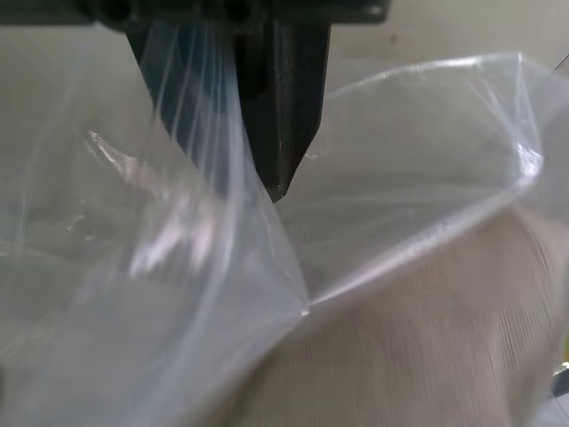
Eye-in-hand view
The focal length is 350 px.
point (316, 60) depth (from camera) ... 63 mm.
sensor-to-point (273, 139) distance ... 67 mm.
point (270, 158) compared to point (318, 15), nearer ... Point (318, 15).
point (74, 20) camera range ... 47 mm.
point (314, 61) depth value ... 63 mm.
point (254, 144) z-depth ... 68 mm.
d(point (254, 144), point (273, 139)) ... 4 mm.
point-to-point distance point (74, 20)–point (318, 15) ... 34 mm.
